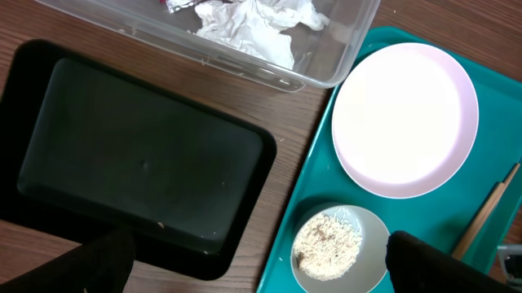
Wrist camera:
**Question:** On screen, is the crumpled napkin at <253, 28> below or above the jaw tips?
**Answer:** above

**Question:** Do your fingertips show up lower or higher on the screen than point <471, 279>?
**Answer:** higher

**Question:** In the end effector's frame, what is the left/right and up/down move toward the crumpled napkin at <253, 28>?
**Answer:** 0.009 m to the left and 0.062 m up

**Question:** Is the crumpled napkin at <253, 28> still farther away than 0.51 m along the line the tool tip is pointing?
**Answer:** no

